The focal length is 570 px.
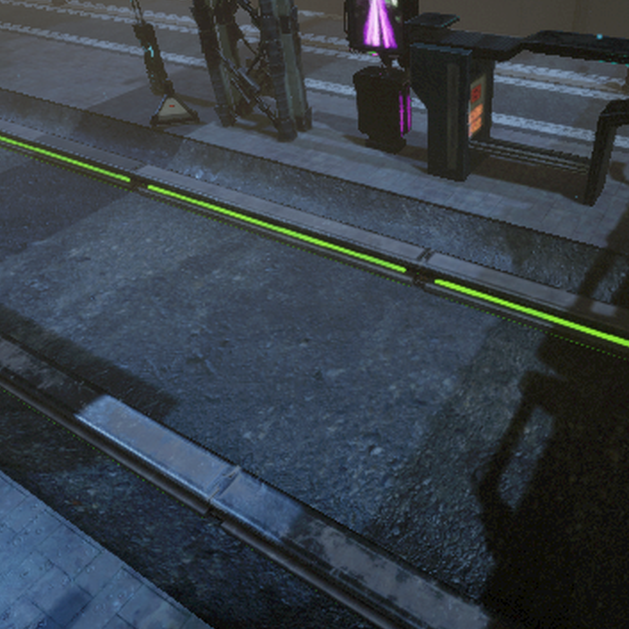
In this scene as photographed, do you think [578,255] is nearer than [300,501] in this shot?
No

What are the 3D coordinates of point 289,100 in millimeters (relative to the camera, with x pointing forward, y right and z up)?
(17093, -671, 6519)

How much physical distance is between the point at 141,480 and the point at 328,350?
4.15m

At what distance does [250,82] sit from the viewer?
56.4ft

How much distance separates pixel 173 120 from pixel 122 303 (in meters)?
8.08

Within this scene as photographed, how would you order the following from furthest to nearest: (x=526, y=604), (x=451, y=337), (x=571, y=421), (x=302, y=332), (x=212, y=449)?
(x=302, y=332) > (x=451, y=337) > (x=212, y=449) > (x=571, y=421) > (x=526, y=604)

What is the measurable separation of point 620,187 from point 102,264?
13.7 meters

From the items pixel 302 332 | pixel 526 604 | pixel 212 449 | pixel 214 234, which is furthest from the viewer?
pixel 214 234

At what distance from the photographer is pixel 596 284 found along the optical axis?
1203cm

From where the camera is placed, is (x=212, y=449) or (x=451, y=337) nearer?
(x=212, y=449)

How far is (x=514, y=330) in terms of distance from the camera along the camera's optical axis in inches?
469

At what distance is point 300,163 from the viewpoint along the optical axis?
654 inches

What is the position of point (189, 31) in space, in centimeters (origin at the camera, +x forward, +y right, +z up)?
(2871, -604, 1424)

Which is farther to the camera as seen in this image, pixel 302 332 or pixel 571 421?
pixel 302 332

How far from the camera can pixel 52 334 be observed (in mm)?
13993

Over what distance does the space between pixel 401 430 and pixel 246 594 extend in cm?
361

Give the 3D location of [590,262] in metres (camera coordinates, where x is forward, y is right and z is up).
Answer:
(12.12, 6.33, 1.18)

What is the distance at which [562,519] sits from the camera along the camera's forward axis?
28.8 ft

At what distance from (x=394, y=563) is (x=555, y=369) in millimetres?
5222

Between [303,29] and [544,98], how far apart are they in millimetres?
14043

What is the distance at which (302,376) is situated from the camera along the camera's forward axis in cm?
1189

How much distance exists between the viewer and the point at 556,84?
63.3 feet

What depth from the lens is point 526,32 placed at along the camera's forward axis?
23561mm
